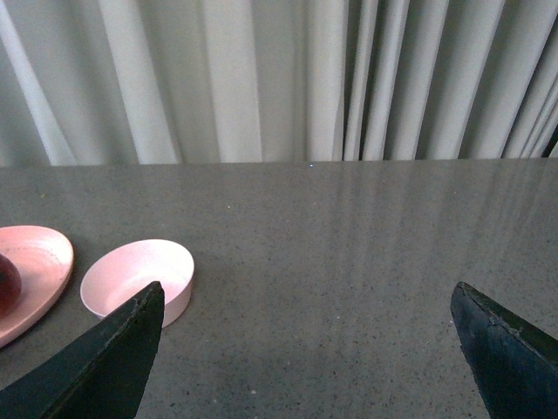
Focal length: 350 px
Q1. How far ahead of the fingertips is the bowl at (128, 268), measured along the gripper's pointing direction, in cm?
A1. 26.4 cm.

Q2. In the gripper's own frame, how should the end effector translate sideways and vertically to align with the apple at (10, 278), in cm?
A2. 30.7 cm left / 18.5 cm down.

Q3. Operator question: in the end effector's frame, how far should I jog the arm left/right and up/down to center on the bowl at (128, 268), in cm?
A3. 19.7 cm left / 20.6 cm down.

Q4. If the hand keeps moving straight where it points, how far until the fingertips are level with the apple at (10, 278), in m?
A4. 0.218 m.

